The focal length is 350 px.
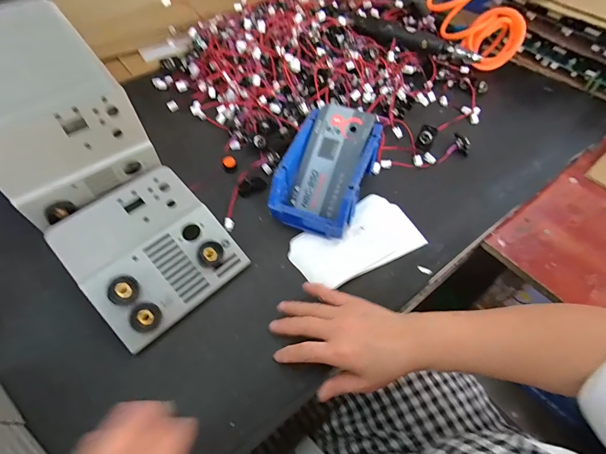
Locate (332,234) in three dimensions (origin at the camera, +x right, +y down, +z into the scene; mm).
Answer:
(37, 9, 440)

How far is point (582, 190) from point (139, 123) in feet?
2.104

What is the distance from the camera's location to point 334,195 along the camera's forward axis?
0.457 m

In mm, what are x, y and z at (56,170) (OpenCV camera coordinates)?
(-266, -61, 379)

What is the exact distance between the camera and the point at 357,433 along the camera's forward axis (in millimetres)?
437

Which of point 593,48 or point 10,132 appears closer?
point 10,132

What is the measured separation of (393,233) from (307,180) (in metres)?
0.133

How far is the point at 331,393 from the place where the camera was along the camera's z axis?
1.126 ft

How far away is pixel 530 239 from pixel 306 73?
43.4 centimetres

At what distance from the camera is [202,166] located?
0.633m

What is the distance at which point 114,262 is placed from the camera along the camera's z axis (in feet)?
1.240

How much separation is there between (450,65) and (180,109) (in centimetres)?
50.2

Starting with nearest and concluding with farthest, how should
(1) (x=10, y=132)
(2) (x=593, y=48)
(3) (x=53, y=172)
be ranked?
(1) (x=10, y=132) < (3) (x=53, y=172) < (2) (x=593, y=48)

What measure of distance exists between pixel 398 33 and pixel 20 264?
0.687 m

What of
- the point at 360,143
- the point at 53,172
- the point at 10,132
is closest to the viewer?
the point at 10,132

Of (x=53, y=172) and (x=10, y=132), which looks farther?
(x=53, y=172)

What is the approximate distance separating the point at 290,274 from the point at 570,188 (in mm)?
463

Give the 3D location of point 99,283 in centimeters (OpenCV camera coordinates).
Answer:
(-21.1, 5.9, 36.5)

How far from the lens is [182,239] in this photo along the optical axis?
0.405 metres

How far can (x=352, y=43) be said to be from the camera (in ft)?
2.102

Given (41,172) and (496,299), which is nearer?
(41,172)

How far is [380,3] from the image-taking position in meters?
0.719

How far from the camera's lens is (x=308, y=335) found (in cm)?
35.6
